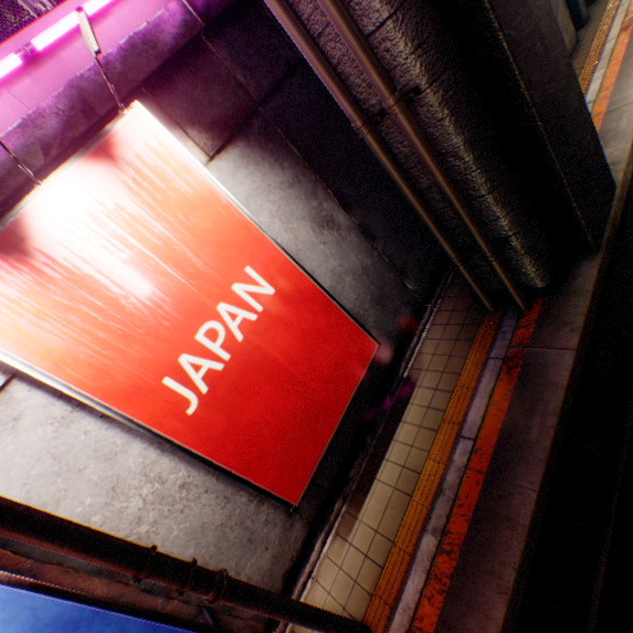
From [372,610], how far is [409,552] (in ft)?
2.74

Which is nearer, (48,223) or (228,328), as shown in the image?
(48,223)

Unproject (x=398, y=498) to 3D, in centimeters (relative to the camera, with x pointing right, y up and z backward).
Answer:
(122, -271, -523)

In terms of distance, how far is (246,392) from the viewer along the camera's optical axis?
4.30m

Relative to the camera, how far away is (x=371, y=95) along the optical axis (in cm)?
448

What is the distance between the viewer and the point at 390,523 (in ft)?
16.6

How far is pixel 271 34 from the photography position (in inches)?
211

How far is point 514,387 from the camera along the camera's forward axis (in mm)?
5111

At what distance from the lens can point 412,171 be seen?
5.10 metres

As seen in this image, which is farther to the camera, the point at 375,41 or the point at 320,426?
the point at 320,426

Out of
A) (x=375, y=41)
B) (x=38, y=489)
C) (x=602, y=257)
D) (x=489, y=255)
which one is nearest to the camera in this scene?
(x=38, y=489)

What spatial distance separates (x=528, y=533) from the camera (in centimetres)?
400

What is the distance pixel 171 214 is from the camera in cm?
385

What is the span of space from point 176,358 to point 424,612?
414 cm

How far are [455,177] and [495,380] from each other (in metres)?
3.03

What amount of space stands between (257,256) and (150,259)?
1.24 meters

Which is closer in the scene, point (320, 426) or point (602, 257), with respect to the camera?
point (320, 426)

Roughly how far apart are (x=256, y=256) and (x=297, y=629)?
5.29 meters

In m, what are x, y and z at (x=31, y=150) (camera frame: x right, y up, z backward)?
(-2.84, 1.65, -3.54)

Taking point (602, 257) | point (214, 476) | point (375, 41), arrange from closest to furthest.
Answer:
point (375, 41), point (214, 476), point (602, 257)

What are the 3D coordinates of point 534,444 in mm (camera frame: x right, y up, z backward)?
(2760, -1625, -4461)

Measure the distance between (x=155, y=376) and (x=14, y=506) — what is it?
149 cm

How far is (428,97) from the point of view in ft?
13.7
